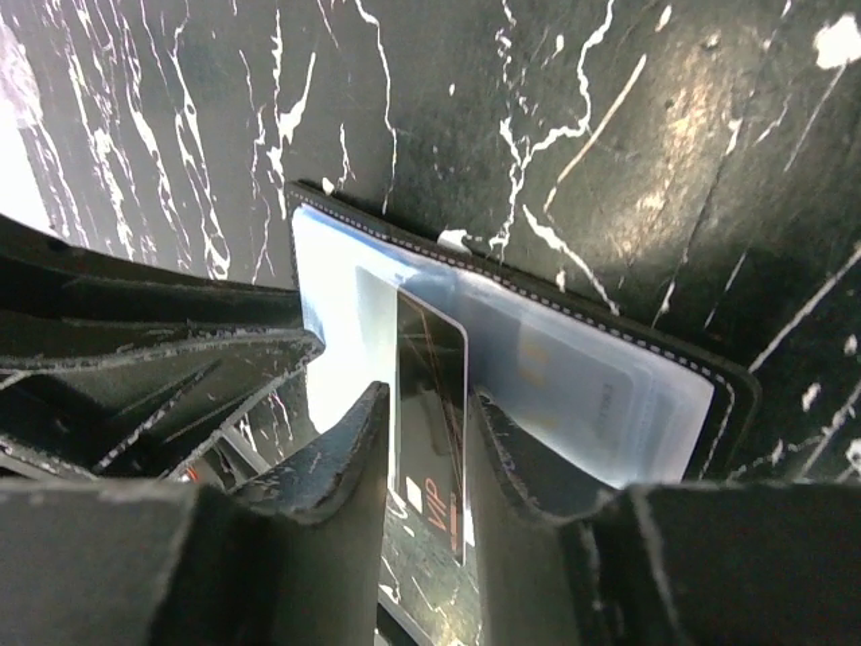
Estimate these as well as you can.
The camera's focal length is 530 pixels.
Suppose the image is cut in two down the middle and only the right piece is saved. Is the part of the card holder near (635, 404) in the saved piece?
yes
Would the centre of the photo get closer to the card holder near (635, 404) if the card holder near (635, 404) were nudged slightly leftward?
yes
